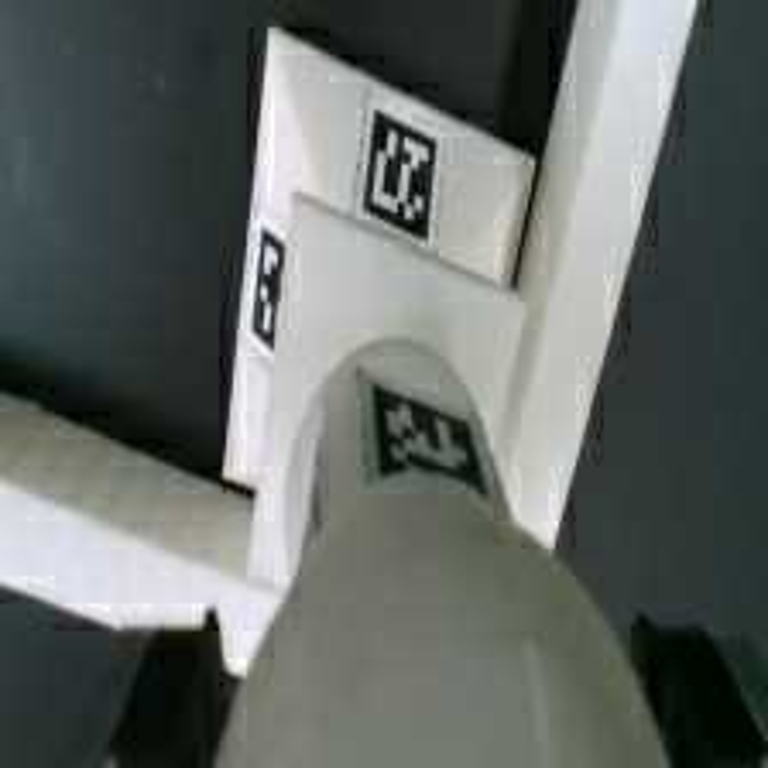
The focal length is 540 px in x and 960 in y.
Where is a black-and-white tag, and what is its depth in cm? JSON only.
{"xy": [402, 152], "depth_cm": 16.4}
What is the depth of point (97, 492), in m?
0.168
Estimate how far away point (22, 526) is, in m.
0.158
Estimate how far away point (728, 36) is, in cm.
17.9
